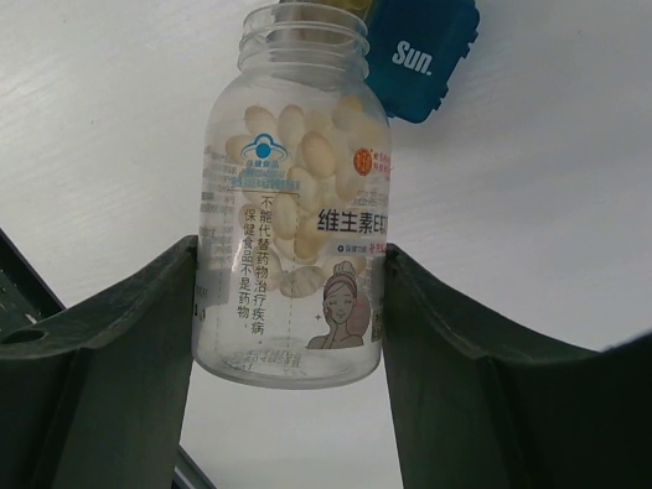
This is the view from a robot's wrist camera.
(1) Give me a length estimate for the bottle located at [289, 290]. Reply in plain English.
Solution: At full length, the bottle located at [289, 290] measures close to 3.5 in.
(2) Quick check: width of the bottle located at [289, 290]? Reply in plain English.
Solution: The real width of the bottle located at [289, 290] is roughly 1.8 in.
